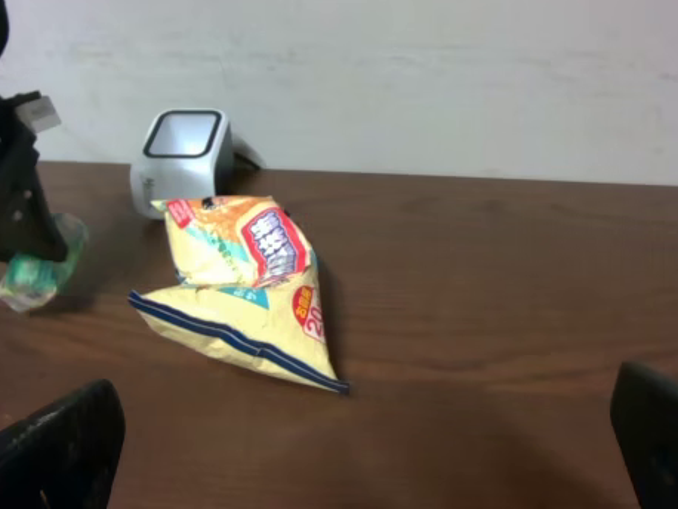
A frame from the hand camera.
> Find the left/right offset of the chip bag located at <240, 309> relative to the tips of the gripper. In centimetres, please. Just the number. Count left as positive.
+6.9
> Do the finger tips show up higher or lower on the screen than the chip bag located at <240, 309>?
lower
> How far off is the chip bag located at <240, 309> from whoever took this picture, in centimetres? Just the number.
27.9
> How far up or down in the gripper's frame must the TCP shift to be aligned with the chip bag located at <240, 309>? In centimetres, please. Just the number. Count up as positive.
-8.2
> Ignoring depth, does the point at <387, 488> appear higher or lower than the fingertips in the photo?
lower
